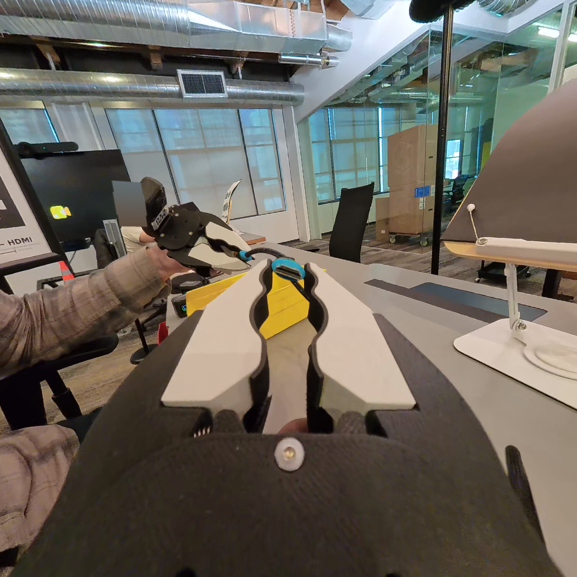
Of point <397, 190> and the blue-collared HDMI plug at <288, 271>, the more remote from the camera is point <397, 190>.
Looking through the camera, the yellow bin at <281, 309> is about 524 millimetres away.
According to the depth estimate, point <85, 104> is 3545 millimetres from the camera.
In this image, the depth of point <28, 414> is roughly 435 millimetres.
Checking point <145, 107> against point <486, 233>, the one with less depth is point <486, 233>.
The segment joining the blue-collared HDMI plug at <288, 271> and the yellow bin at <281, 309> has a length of 390 millimetres.
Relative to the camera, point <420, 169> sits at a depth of 3333 millimetres.
